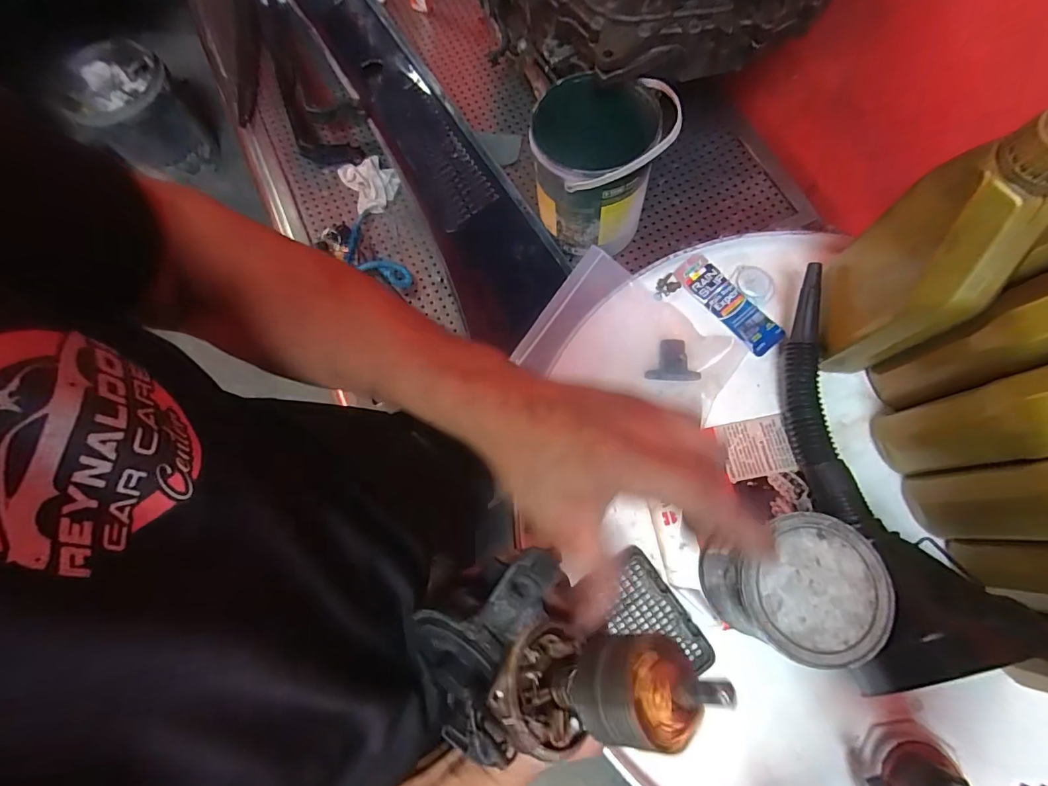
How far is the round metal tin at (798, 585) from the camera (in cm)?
37.0
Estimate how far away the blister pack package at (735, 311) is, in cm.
49.6
